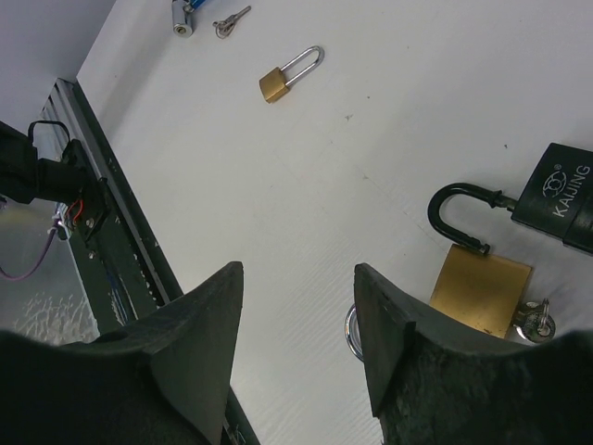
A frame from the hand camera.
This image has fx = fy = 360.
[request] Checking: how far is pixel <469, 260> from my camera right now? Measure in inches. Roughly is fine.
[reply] The depth is 9 in.
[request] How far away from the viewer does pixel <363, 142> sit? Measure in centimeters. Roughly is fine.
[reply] Roughly 32 cm from the viewpoint.
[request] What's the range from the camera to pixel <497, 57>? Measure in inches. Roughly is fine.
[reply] 10 in from the camera.
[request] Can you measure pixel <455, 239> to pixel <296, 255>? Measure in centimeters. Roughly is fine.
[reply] About 14 cm.
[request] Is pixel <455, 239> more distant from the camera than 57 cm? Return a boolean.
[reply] false
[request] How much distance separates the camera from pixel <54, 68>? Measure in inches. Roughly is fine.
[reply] It's roughly 28 in from the lens.
